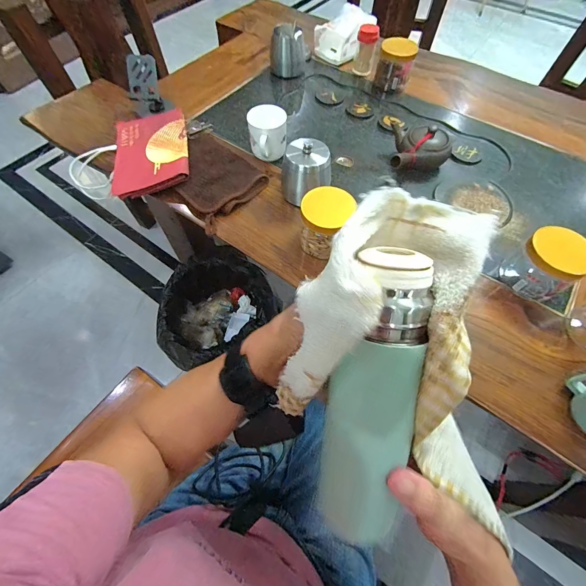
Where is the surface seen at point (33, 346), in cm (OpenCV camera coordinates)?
(-93.7, 19.4, 108.5)

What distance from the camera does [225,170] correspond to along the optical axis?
22.18 inches

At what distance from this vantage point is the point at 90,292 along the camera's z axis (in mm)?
1182

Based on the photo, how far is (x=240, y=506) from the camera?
40.5 cm

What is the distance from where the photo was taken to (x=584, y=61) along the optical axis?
1018 mm

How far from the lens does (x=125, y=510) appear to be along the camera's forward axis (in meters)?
0.228

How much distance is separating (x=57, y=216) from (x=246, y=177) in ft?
4.267

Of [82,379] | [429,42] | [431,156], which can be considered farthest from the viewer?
[429,42]

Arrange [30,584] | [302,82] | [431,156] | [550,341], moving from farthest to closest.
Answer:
[302,82]
[431,156]
[550,341]
[30,584]

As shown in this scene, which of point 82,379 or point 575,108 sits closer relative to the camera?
point 575,108

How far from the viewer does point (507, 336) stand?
1.420 ft

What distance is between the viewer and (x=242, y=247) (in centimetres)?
51.2

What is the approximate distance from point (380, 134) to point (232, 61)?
17.64 inches

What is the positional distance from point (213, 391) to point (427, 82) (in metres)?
0.856

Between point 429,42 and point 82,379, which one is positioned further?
point 429,42

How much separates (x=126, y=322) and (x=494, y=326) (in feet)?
4.015

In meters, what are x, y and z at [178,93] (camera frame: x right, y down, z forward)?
(-0.261, -0.453, 0.683)

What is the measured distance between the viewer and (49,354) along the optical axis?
1.089 metres

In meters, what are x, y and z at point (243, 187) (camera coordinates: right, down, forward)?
(-0.091, -0.196, 0.556)

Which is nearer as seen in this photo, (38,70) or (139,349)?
(38,70)

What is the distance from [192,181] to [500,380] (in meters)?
0.574

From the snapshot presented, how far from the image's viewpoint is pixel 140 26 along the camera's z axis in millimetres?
1023

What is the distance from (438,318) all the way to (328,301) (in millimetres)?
67
